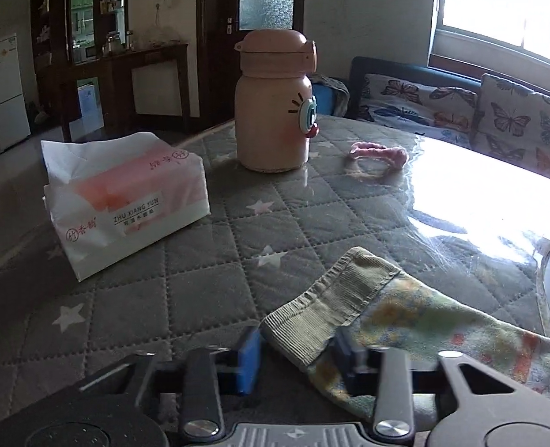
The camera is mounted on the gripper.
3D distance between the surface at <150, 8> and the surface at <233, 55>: 35.4 in
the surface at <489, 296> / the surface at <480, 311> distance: 1.4 in
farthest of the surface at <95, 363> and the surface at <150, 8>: the surface at <150, 8>
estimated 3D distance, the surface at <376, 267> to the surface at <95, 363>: 7.2 in
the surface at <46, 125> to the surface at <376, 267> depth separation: 134.1 in
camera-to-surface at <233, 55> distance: 92.9 in
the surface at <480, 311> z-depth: 6.8 in
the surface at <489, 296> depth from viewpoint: 7.7 in
